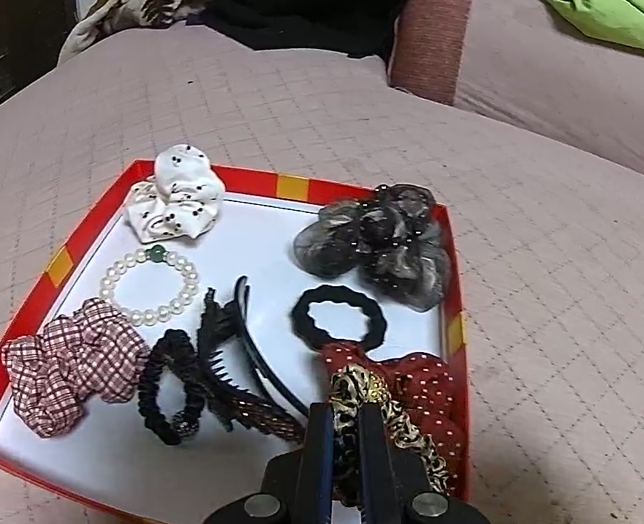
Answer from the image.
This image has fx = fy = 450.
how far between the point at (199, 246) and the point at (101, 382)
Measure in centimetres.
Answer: 13.8
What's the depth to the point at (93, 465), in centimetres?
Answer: 19.6
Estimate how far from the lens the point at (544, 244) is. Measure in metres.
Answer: 0.371
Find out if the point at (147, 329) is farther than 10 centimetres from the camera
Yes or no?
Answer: yes
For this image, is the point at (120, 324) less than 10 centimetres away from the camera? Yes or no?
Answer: no
